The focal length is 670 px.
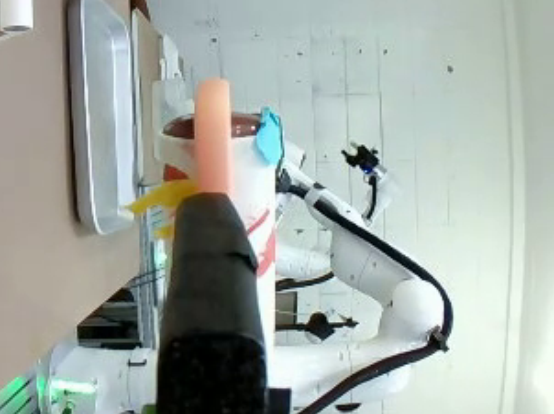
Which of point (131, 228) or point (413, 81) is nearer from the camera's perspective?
point (131, 228)

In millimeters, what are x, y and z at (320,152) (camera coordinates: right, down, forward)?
(250, -307, 3798)

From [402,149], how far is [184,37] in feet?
4.631

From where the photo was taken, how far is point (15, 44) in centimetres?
67.4

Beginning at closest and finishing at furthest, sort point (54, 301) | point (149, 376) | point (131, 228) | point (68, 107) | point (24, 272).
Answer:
1. point (24, 272)
2. point (54, 301)
3. point (68, 107)
4. point (149, 376)
5. point (131, 228)

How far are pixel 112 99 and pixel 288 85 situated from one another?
2.749 metres

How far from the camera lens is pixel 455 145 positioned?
3.752 m

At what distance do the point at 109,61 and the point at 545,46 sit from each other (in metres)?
2.820

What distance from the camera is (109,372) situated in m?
1.101

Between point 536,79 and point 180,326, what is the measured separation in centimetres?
366.4

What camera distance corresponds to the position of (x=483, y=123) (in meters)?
3.736

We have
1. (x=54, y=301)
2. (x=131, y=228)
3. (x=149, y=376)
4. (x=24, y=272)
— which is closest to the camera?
(x=24, y=272)

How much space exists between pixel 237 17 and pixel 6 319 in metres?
3.361

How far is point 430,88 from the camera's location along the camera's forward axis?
372.9cm

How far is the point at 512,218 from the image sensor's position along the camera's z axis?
3774mm

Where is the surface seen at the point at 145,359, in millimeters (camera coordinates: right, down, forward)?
(-224, 267, 1123)

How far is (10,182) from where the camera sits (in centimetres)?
65.1

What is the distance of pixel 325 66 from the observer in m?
3.757

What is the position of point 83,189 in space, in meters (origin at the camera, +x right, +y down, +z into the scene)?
(-0.255, -0.024, 0.857)

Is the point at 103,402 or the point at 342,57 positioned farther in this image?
the point at 342,57

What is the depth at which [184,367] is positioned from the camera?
0.382 ft

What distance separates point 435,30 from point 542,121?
81.0 centimetres

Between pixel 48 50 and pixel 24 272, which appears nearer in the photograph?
pixel 24 272
